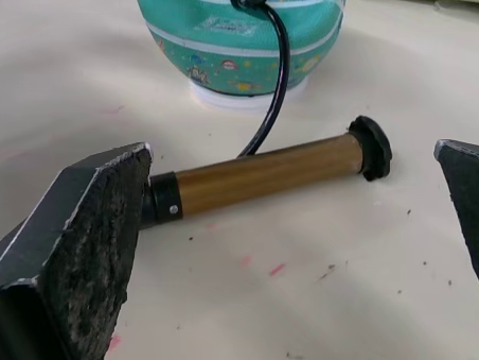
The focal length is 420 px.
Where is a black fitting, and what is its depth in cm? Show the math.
Position in the image: (375, 144)
Edges: (363, 116), (380, 177)
Size in pixels = sqrt((380 - 363)^2 + (177 - 116)^2) = 63 px
Physical size ≈ 4.4 cm
Distance from the camera = focal length * physical size / size in pixels = 420 * 4.4 / 63 = 29.3 cm
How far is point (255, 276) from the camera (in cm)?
22.8
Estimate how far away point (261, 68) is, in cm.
33.1
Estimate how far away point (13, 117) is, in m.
0.362
